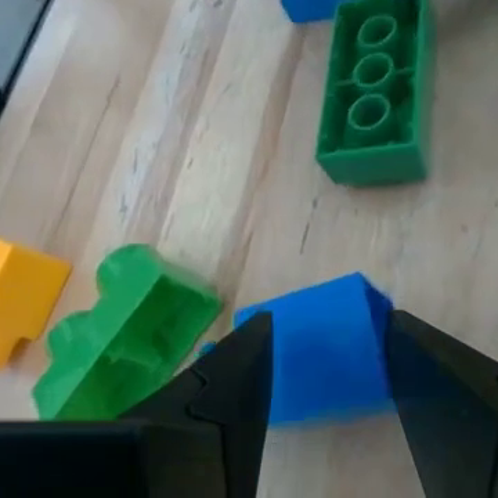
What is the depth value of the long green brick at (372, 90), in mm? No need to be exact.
143 millimeters.
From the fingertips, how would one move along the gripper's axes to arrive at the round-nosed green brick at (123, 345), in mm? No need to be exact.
Left 63 millimeters; down 24 millimeters; forward 30 millimeters.
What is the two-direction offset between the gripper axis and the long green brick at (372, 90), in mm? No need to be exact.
Right 18 millimeters; up 54 millimeters.
